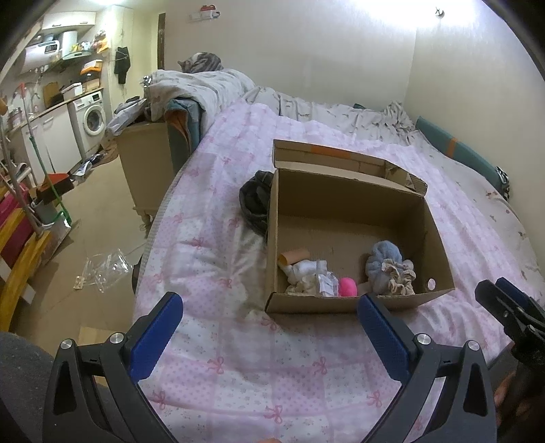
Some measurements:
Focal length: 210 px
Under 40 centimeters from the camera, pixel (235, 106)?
No.
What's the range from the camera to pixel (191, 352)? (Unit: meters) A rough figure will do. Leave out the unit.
0.21
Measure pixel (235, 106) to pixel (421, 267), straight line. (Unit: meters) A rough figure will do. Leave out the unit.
0.80
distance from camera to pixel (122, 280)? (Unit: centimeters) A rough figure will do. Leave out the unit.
78
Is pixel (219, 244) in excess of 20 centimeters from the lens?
Yes.
